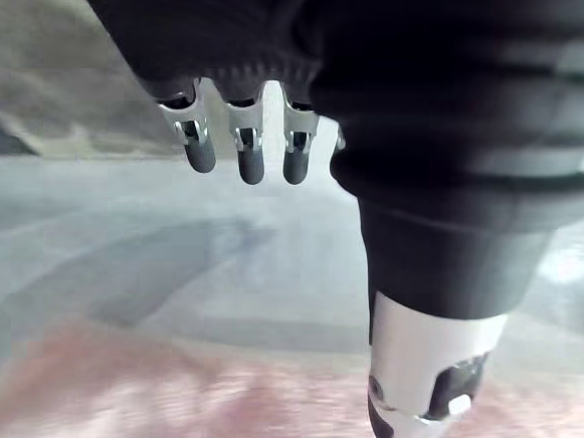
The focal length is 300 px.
The point at (377, 252) is less than 10 cm from camera, true? True or false? true
distance camera the point at (419, 298) 6.4 cm
Say how far the point at (419, 298) is from the point at (510, 305). 1.9 cm
I want to know how far the point at (467, 334) is from the camera. 6.3 cm
